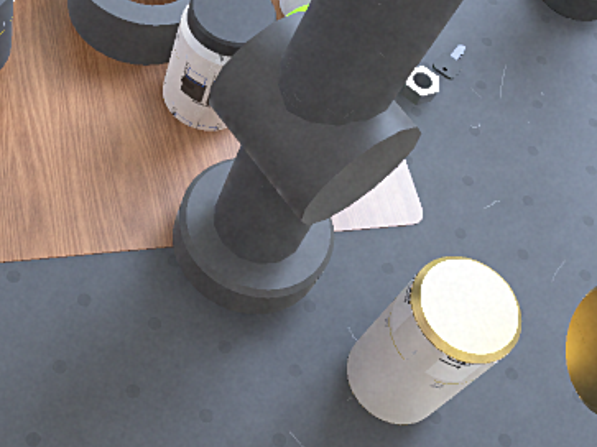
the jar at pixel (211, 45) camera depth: 642 millimetres
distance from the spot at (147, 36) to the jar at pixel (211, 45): 88 millimetres
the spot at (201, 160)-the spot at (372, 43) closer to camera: the spot at (372, 43)
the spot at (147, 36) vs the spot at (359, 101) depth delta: 213 millimetres
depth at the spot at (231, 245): 638 millimetres
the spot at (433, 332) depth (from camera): 557 millimetres
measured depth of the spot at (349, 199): 570 millimetres
